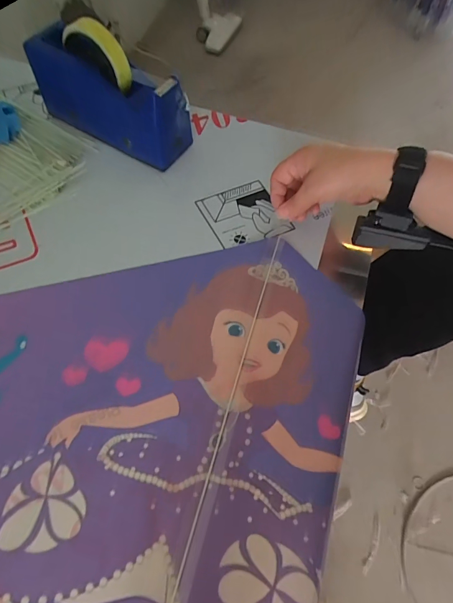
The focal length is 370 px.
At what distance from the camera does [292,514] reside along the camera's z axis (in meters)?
0.306

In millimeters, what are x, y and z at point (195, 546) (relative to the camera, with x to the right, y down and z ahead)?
(-24, 194, 291)

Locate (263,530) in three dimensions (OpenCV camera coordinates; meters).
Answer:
(0.030, 0.187, 0.301)

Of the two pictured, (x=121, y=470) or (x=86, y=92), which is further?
(x=86, y=92)

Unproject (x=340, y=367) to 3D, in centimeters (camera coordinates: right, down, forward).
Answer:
(11.3, 6.6, 36.8)

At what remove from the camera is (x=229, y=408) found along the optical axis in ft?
1.129

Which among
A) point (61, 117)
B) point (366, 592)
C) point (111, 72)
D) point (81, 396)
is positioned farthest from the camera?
point (366, 592)

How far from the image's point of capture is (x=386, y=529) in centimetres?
70.0

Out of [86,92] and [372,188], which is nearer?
[372,188]

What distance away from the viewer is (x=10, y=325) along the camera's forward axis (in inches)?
14.92

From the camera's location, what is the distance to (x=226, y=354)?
0.368 meters

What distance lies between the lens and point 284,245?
0.419 meters

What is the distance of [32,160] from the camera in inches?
18.41

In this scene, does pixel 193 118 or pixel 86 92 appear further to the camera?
pixel 193 118

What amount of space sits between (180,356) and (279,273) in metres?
0.143

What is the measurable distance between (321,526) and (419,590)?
1.754ft

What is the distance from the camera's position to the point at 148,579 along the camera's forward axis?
11.13 inches

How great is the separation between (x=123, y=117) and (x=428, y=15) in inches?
60.01

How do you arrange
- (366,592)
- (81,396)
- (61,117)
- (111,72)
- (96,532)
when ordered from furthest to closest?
(366,592) → (61,117) → (111,72) → (81,396) → (96,532)

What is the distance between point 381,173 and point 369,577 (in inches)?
28.10

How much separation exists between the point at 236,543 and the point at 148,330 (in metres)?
0.204

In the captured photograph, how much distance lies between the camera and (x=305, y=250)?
0.455 meters

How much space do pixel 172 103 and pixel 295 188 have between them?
172mm
